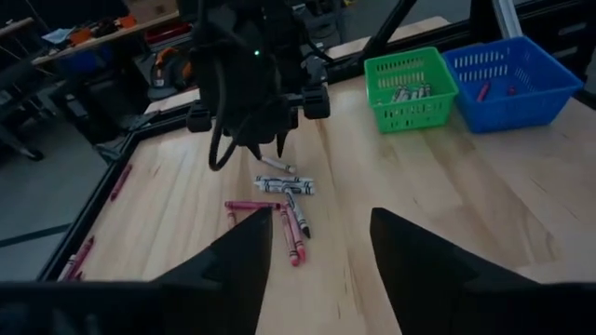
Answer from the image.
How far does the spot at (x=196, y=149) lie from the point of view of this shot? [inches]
About 22.0 inches.
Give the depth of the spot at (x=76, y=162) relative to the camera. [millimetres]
Estimated at 2605 millimetres.
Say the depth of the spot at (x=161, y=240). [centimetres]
The camera is 40.7 centimetres from the spot at (x=161, y=240).
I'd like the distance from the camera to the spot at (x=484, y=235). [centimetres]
I'd say 29.0 centimetres.
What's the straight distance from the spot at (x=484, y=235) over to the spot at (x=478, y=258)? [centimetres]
Roughly 26.4 centimetres.
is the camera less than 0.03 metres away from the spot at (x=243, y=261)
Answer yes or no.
No
